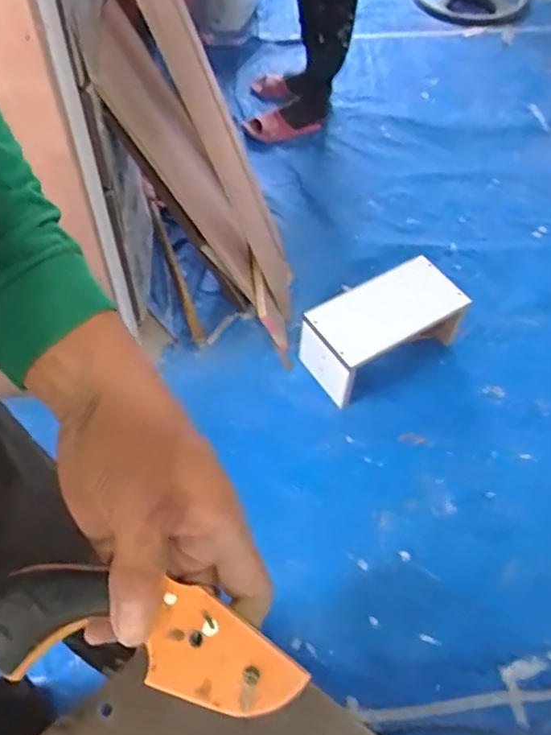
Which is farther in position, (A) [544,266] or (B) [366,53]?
(B) [366,53]

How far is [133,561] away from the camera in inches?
11.46

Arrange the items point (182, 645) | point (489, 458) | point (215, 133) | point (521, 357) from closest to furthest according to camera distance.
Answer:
point (182, 645)
point (215, 133)
point (489, 458)
point (521, 357)

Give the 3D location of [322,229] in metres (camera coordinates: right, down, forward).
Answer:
(0.139, -0.403, 1.842)

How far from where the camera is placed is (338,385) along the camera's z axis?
1.471 metres

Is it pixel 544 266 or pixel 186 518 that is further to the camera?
pixel 544 266

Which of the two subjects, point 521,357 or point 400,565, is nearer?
point 400,565

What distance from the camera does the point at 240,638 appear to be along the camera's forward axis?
0.303 m

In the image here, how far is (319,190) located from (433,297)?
65.5 cm

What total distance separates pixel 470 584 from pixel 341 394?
49.0 cm

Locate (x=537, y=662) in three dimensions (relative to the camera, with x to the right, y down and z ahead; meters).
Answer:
(0.503, 0.565, 1.222)

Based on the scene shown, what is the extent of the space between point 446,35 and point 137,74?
1.693 m

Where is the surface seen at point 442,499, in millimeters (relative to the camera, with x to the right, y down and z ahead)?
(371, 293, 1405)

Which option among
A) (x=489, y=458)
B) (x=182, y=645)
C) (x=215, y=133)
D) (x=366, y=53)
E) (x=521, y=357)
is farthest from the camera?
(x=366, y=53)

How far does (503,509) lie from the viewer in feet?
4.577

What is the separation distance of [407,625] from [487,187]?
1.398m

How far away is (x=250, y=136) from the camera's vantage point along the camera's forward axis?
2092mm

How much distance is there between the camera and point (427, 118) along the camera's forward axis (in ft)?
7.406

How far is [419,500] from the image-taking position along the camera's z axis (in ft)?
4.606

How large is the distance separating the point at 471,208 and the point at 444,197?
0.093 metres

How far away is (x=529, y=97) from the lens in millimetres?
2275

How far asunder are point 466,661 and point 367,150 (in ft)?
5.301

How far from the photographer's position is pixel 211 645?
30.3 centimetres
